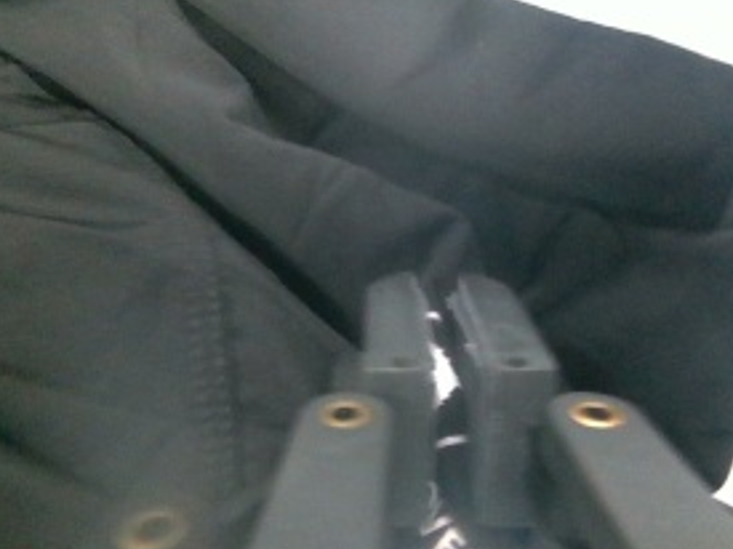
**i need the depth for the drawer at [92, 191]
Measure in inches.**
The camera can't see the drawer from here.

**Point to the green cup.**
I can't answer that: there isn't a green cup in the photo.

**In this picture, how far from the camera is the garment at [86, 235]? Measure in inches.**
5 in.

